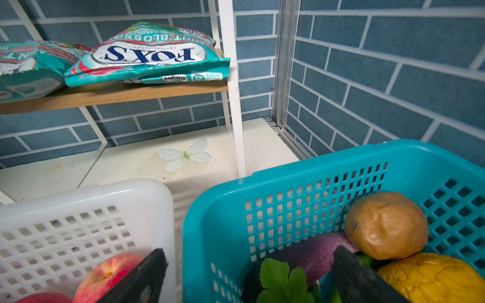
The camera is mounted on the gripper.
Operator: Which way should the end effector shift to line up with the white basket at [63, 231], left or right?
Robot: Left
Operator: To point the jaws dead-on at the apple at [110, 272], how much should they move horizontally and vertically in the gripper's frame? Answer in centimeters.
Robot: Left 11.3 centimeters; down 5.5 centimeters
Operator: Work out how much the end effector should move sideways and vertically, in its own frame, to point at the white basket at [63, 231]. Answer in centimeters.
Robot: Left 15.4 centimeters; down 2.9 centimeters
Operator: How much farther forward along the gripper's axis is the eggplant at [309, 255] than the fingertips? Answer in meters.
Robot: About 0.046 meters
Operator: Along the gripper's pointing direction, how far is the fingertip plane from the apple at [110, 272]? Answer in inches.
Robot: About 1.0 inches
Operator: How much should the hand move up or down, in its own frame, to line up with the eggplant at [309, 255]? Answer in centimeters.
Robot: Down 6.5 centimeters
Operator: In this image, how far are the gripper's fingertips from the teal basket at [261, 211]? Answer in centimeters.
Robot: About 7.4 centimeters
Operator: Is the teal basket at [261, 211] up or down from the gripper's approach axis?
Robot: Down
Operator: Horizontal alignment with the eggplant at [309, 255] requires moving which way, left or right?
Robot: Right
